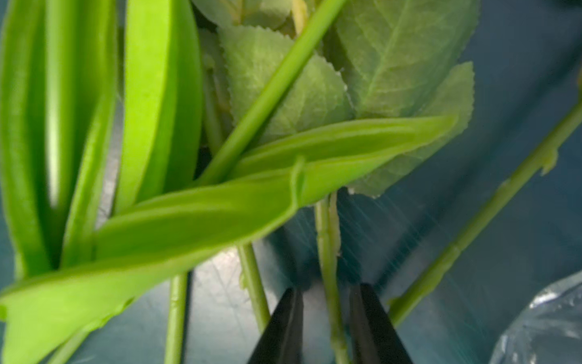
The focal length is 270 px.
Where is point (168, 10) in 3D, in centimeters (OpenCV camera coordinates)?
(-2.6, -3.5, 5.9)

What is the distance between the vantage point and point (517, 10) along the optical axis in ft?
0.24

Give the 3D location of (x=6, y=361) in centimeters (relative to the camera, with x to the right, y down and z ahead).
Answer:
(-7.7, 4.5, 8.9)

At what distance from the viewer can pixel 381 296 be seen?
0.10 meters

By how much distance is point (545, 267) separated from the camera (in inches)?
3.78

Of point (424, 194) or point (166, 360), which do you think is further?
point (166, 360)

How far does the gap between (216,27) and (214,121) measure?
24mm

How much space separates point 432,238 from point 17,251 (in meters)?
0.12

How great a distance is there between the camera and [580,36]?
0.07 meters

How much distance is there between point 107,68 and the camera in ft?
0.23

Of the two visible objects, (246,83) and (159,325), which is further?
(159,325)

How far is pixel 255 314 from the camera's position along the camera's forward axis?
99 mm

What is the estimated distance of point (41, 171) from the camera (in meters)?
0.07

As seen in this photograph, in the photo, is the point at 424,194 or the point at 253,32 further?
the point at 424,194

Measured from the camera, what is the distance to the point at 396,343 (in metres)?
0.07

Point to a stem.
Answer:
(331, 249)

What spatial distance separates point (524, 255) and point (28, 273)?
14.9cm
